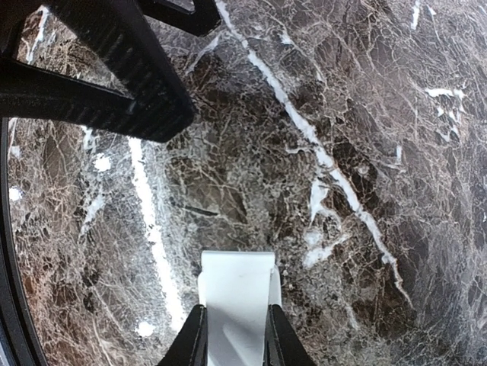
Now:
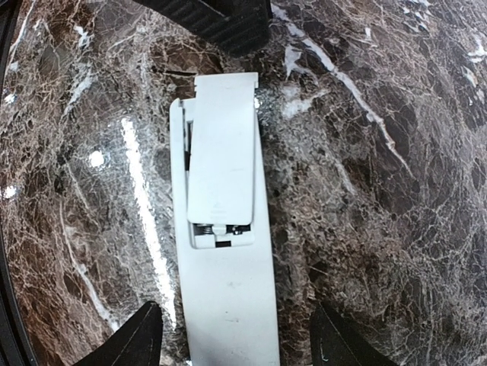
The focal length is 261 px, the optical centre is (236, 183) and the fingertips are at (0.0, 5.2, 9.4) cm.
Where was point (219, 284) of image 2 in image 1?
out of view
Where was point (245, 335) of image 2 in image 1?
out of view
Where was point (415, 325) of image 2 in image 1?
out of view
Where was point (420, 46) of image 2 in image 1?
[448, 162]
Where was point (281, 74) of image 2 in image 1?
[306, 218]
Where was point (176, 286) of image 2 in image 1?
out of view
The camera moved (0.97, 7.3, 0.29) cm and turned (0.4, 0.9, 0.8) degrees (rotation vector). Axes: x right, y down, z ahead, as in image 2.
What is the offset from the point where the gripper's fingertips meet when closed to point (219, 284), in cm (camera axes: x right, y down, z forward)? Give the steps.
In image 1: out of view, so can't triangulate
Depth by eye ~ 9.1 cm
Right of the camera ~ -0.6 cm
Down from the camera ~ 3.7 cm
From the fingertips = (right, down, depth) - fingertips = (-0.6, 3.7, 9.1) - (0.0, 5.2, 9.4) = (-0.6, -1.5, -0.3) cm
Between the fingers? maybe
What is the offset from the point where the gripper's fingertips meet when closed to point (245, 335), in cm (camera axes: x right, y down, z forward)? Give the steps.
In image 1: out of view, so can't triangulate
Depth by eye ~ 8.6 cm
Right of the camera ~ 0.3 cm
Down from the camera ~ 5.6 cm
From the fingertips = (right, down, depth) - fingertips = (0.3, 5.6, 8.6) - (0.0, 5.2, 9.4) = (0.3, 0.4, -0.8) cm
Between the fingers? yes
